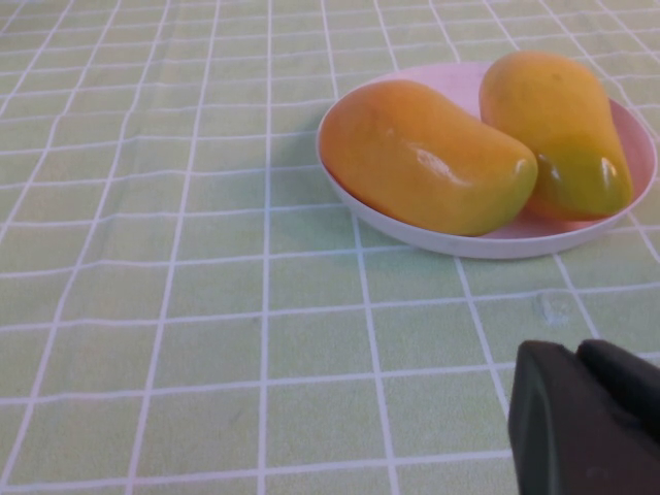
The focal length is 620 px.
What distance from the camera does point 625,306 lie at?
283 mm

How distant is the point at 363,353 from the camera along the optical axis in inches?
10.68

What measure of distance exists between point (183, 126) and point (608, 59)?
12.40 inches

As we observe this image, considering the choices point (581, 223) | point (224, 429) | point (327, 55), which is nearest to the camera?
point (224, 429)

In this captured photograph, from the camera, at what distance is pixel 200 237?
33.7cm

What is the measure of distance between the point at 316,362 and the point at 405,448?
0.179ft

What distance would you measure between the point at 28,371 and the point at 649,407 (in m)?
0.259

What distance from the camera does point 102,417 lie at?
25.5 centimetres

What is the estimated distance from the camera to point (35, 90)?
0.480 metres

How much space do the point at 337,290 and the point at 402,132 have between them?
81 millimetres

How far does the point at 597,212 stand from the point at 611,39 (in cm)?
26.4

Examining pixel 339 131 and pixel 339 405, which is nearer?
pixel 339 405

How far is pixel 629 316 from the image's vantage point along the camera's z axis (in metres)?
0.278

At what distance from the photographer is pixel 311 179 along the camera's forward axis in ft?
1.220

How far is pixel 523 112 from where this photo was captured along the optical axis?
0.310 metres

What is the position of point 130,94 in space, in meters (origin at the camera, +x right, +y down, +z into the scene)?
(-0.146, -0.121, 0.467)

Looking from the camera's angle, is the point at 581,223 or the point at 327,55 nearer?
the point at 581,223

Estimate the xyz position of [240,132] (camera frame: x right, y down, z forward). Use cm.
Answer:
(-5.7, -8.3, 41.8)

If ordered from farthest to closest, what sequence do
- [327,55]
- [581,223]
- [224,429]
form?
1. [327,55]
2. [581,223]
3. [224,429]

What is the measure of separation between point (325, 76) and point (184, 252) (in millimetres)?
210

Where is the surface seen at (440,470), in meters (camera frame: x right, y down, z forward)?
(0.042, 0.078, 0.229)

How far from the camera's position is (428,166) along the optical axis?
11.30 inches

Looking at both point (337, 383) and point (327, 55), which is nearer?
point (337, 383)
